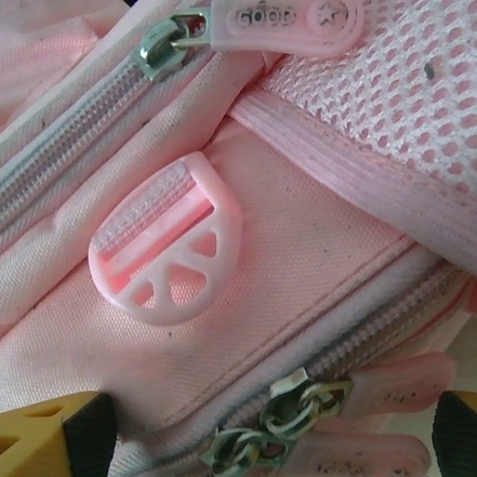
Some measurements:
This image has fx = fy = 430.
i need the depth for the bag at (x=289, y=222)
9.4 cm
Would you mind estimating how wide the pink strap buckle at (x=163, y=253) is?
3.4 cm
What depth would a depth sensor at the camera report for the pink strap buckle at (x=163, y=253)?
9.0 cm
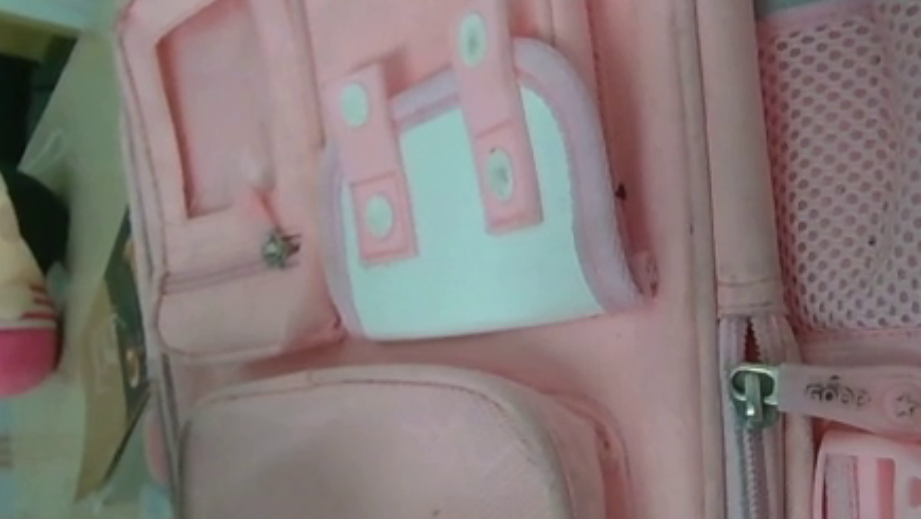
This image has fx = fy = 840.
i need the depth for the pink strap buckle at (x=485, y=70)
20.6 cm
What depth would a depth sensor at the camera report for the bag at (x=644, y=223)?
19.0 cm
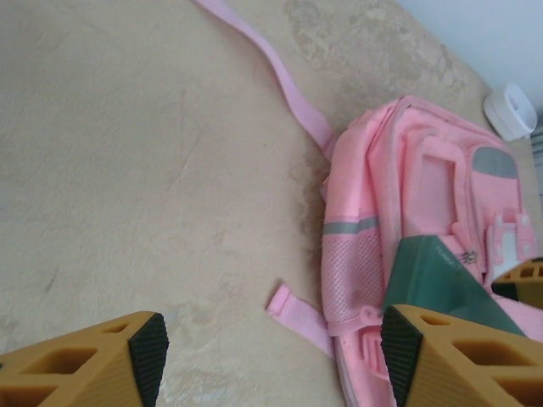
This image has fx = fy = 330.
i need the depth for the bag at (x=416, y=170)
28.2 cm
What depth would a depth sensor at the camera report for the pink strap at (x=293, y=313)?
26.9 cm
